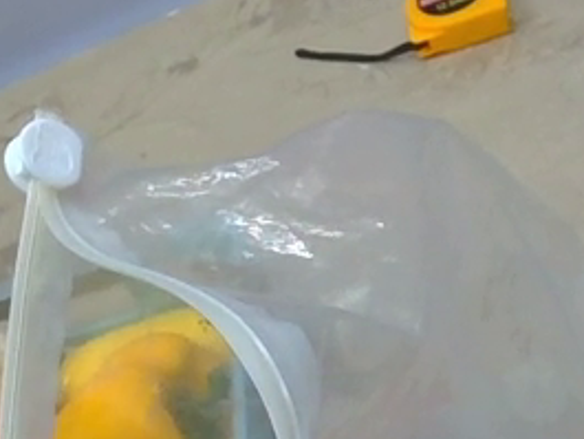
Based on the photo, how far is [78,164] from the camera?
0.670 ft

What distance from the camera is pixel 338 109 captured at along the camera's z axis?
1.823 feet

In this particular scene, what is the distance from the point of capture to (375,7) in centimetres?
60.2

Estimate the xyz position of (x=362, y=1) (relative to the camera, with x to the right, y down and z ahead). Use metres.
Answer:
(0.045, -0.136, 0.613)

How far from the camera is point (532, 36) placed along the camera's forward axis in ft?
1.735

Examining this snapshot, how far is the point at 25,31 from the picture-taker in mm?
724

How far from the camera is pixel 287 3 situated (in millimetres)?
646

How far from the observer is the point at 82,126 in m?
0.650

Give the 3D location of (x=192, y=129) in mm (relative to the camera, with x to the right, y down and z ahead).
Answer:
(-61, -55, 599)

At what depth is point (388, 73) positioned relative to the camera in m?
0.557

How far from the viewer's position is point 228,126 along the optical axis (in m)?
0.588
